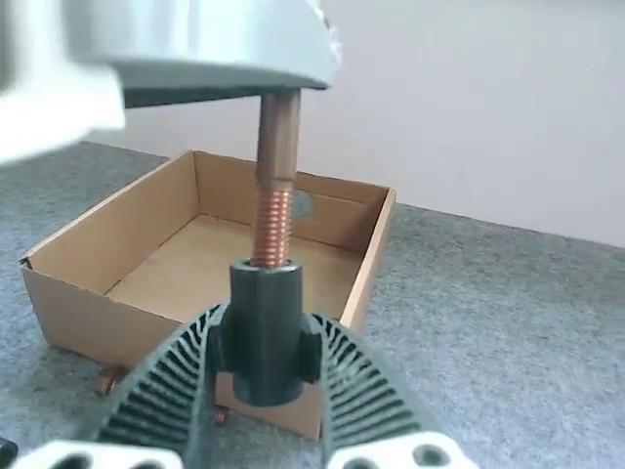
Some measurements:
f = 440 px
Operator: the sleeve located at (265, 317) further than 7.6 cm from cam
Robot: Yes
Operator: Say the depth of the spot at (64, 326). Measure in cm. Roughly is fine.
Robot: 27
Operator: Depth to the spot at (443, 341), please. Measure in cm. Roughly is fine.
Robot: 31
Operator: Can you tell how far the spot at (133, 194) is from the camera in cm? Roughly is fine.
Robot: 34
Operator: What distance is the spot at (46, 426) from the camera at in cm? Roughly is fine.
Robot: 24
